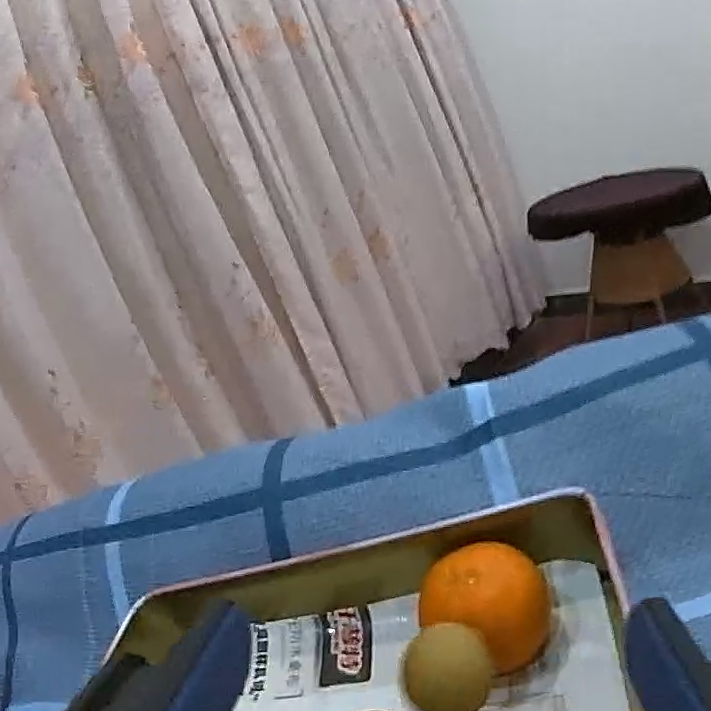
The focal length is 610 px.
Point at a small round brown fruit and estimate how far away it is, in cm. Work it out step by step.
Position in the image: (448, 669)
Edges: (403, 671), (494, 671)
Apparent size = 494 - 403 = 91 px
Physical size: about 2.5 cm
Depth = focal length * physical size / apparent size = 610 * 2.5 / 91 = 16.8 cm
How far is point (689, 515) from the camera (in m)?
0.223
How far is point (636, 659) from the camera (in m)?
0.101
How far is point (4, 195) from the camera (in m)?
0.908
